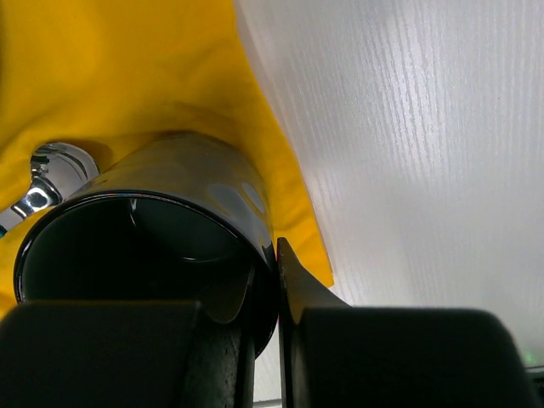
Is point (362, 193) less than 6 in away from where the picture was taken?
[A] Yes [B] No
Answer:
[B] No
Checking: how far is point (240, 231) from my camera right now?
[A] 4.1 in [B] 8.7 in [C] 6.0 in [D] 2.8 in
Answer:
[A] 4.1 in
Which object has the greater depth, point (484, 349) or point (130, 148)?
[A] point (130, 148) [B] point (484, 349)
Answer:
[A] point (130, 148)
Point (35, 74) — depth?
[A] 3.5 in [B] 6.6 in
Answer:
[B] 6.6 in
What's the distance to point (239, 217) from the camera position?
[A] 2.7 in [B] 4.4 in
Answer:
[B] 4.4 in
Under 0.6 in from the camera, point (120, 359)?
[A] Yes [B] No
Answer:
[B] No
Please estimate how far point (484, 349) lies from point (130, 148).
[A] 13.5 in [B] 25.0 in [C] 7.3 in
Answer:
[C] 7.3 in
Point (240, 231) is how far from point (362, 193)?
[A] 8.2 in [B] 4.2 in
Answer:
[B] 4.2 in
